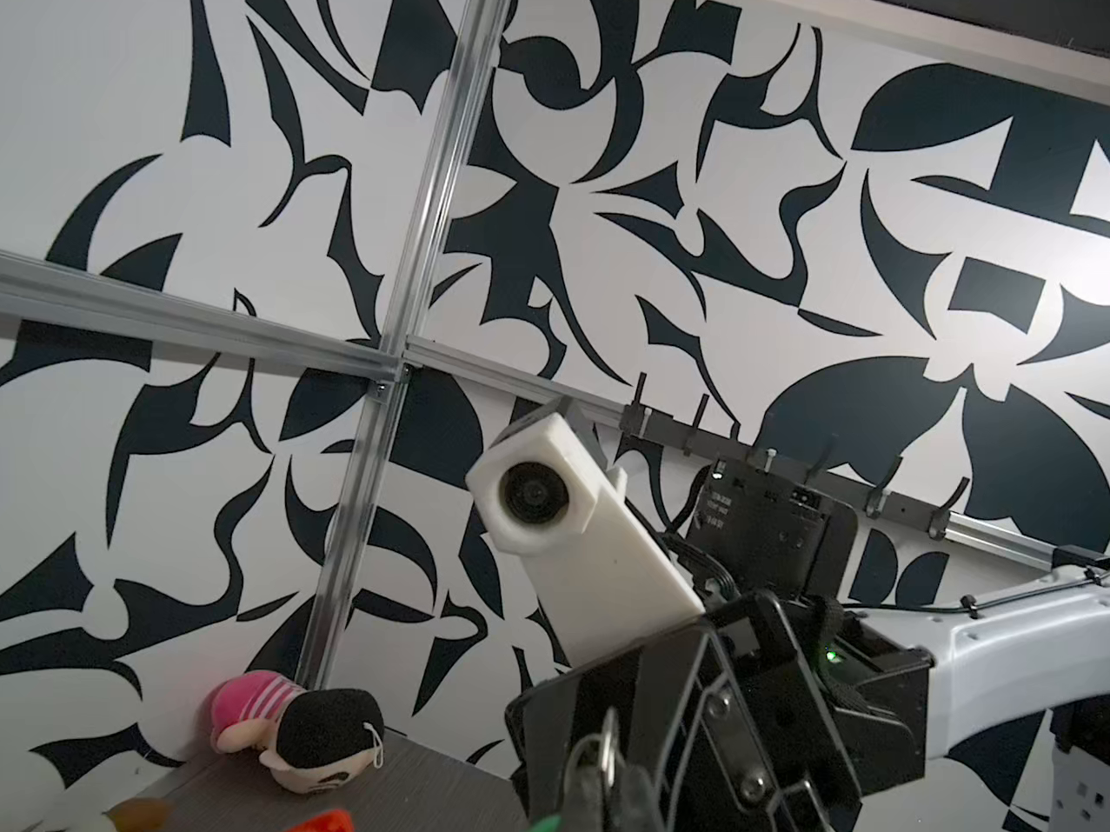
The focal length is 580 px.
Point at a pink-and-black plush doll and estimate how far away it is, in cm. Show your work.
Pixel: (317, 732)
Edge pixels: (211, 716), (382, 752)
Apparent size = √((382 - 211)² + (752 - 716)²) = 175 px
Real size ≈ 18.1 cm
Depth = focal length × real size / apparent size = 580 × 18.1 / 175 = 60.0 cm
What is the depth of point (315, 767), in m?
0.564
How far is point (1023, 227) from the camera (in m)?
0.685
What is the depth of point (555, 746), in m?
0.162
